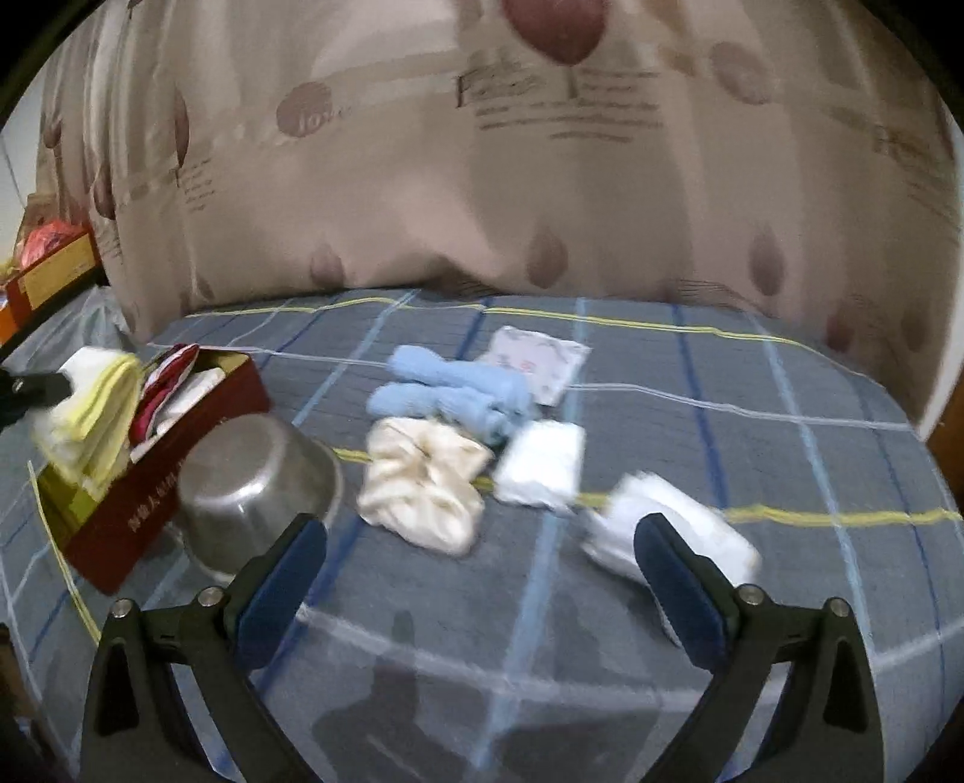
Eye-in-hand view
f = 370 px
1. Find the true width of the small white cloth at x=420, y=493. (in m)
0.062 m
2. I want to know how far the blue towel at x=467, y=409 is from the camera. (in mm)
212 mm
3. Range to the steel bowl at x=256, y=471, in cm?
17.5 cm
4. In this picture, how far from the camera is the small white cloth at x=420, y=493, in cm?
18.4 cm
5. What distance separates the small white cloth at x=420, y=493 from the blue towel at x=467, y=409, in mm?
56 mm
